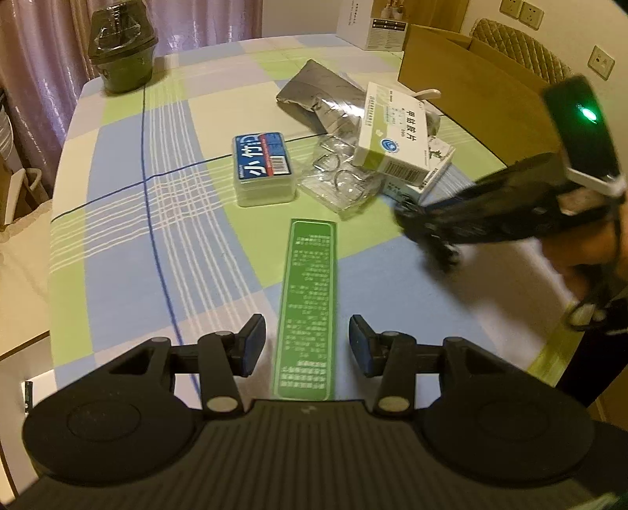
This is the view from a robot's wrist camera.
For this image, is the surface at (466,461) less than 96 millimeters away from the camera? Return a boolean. true
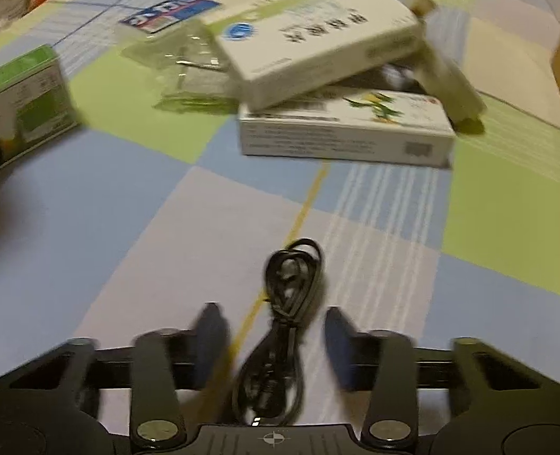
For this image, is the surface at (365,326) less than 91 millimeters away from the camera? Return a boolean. false
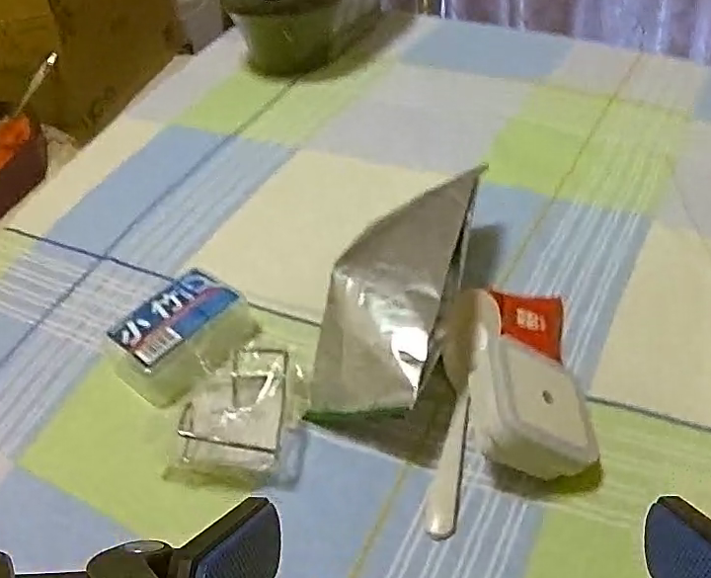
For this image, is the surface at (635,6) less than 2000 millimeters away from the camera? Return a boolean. true
